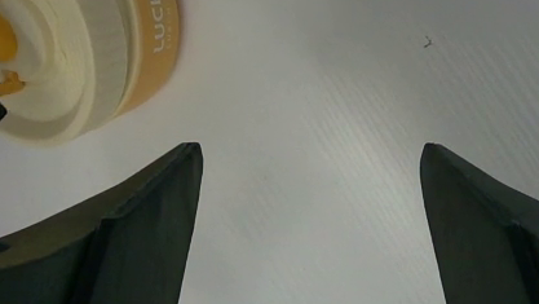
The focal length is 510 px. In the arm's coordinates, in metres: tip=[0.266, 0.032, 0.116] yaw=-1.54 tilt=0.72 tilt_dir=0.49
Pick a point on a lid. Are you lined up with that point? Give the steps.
Lid: pixel (16, 0)
Spot straight below the gripper: (391, 81)
Error right in the picture ≈ -0.152 m
Error up in the picture ≈ 0.042 m
Picture right, in the arm's axes = (cos(yaw), sin(yaw)) = (cos(-1.54), sin(-1.54)) = (0.031, -1.000)
Picture up, in the arm's axes = (-sin(yaw), cos(yaw)) = (1.000, 0.031)
Move = error right × picture right + error up × picture up = -0.152 × (0.031, -1.000) + 0.042 × (1.000, 0.031) = (0.037, 0.153) m
New position = tip + move = (0.266, 0.032) + (0.037, 0.153) = (0.303, 0.185) m
Length of the move = √(0.037² + 0.153²) = 0.157 m
Lined up (within 0.02 m)? 0.157 ≥ 0.02, so no
